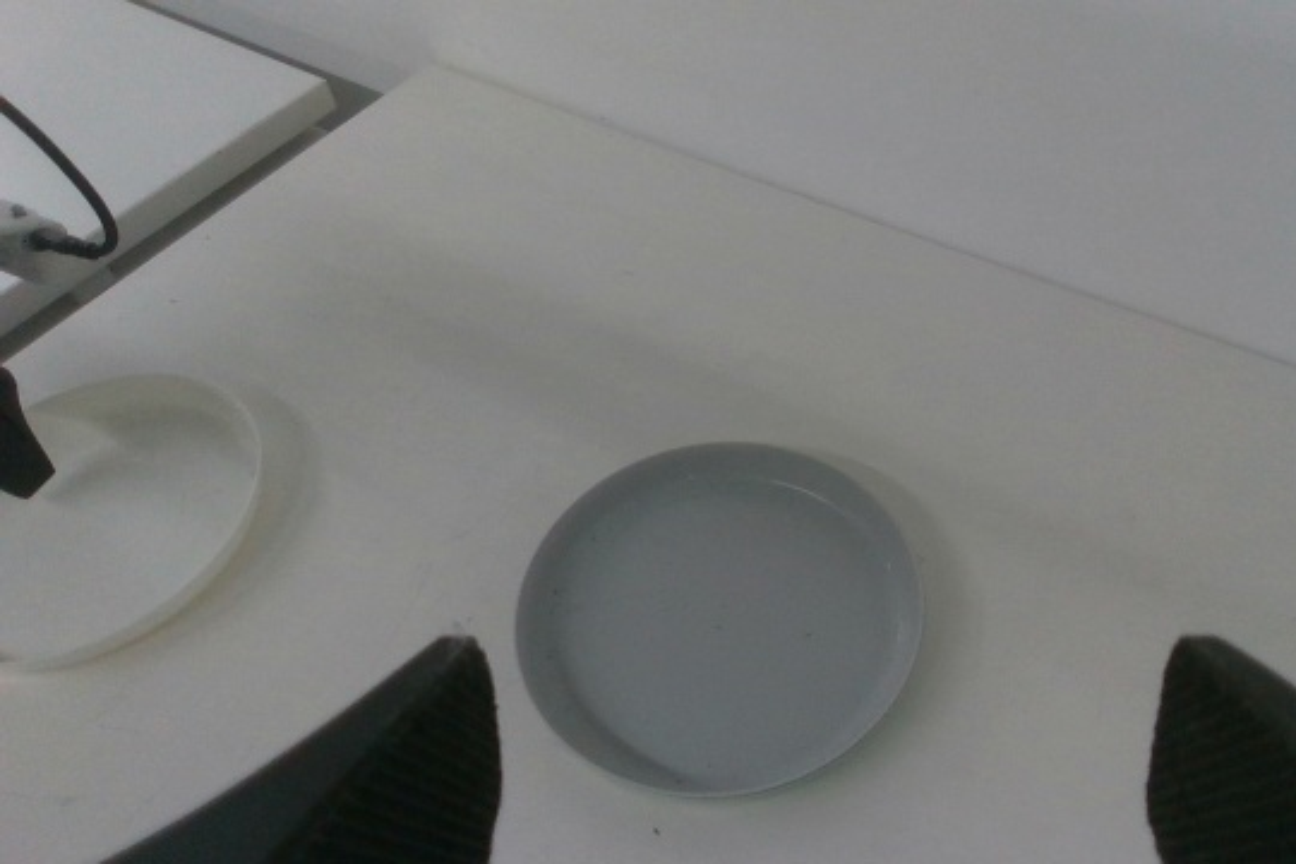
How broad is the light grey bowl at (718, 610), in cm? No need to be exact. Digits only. 19
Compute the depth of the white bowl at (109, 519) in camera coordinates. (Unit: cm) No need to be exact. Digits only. 58
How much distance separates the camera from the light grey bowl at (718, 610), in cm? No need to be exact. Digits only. 52
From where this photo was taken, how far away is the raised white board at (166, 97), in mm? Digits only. 831
